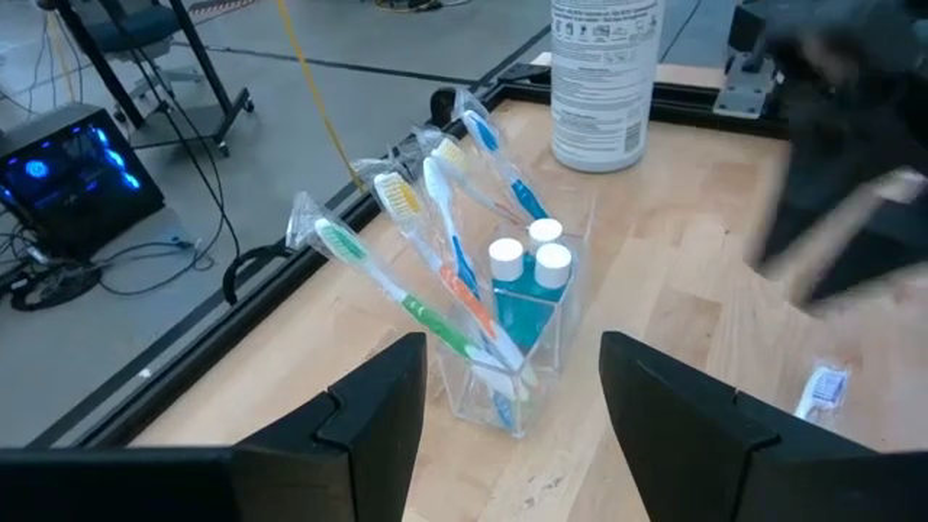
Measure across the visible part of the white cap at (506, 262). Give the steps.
True size ≈ 2.9 cm
Endpoints: (506, 238), (506, 280)
Size in the image = 280 − 238 = 42 px
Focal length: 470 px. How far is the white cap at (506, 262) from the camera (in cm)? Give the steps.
Depth = focal length × true size / size in the image = 470 × 2.9 / 42 = 32.5 cm
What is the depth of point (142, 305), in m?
1.709
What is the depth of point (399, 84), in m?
2.913
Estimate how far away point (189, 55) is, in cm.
328.4
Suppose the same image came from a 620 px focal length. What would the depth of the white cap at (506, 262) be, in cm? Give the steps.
Depth = focal length × true size / size in the image = 620 × 2.9 / 42 = 42.8 cm
